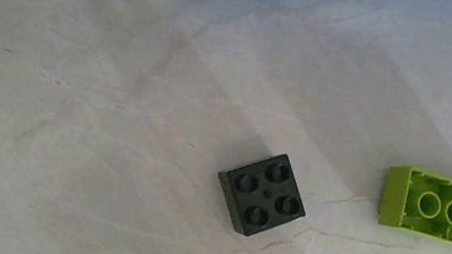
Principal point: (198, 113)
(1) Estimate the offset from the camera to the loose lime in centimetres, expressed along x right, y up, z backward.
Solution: [13.1, -5.1, -25.1]
